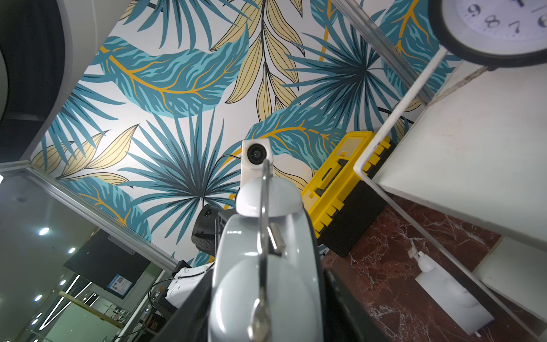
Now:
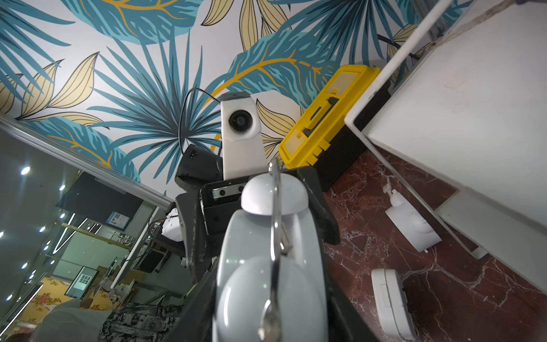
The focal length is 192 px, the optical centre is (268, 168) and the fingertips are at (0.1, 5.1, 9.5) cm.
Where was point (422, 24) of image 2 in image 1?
[409, 91]
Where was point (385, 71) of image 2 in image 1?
[383, 127]
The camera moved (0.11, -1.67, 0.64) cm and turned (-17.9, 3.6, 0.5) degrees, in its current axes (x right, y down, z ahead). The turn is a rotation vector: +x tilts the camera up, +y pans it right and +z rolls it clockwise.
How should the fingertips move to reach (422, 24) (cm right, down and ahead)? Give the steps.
In image 1: (409, 91)
Lens distortion: small, but non-square pixels can throw off triangulation
Estimated depth ≈ 14.6 cm
Right of the camera ≈ 11.7 cm
Down from the camera ≈ -10.2 cm
Offset = (right, down, depth) − fingertips = (11.7, -10.2, 14.6) − (0.1, 5.1, 9.5) = (11.6, -15.3, 5.1) cm
Between the fingers? no
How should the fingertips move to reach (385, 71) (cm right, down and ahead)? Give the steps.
In image 1: (383, 127)
Lens distortion: small, but non-square pixels can throw off triangulation
Estimated depth ≈ 15.6 cm
Right of the camera ≈ 9.5 cm
Down from the camera ≈ -7.3 cm
Offset = (right, down, depth) − fingertips = (9.5, -7.3, 15.6) − (0.1, 5.1, 9.5) = (9.4, -12.4, 6.1) cm
Between the fingers? no
